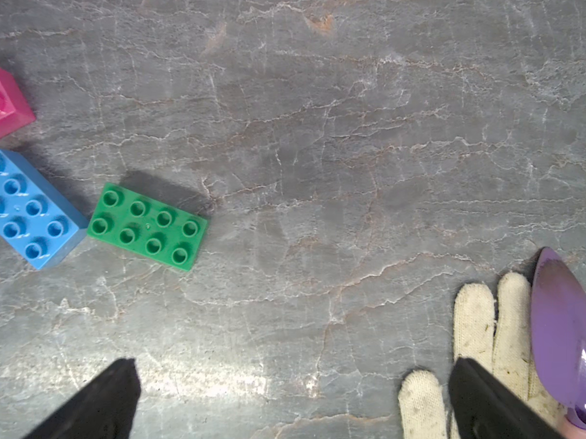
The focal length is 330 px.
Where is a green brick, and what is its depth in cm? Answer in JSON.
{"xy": [139, 224], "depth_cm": 19.6}
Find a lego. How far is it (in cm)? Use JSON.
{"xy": [7, 192], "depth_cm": 18.4}
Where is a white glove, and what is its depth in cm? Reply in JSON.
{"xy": [493, 341], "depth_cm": 24.1}
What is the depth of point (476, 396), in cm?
8.9
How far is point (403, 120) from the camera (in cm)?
24.2
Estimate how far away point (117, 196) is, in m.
0.191
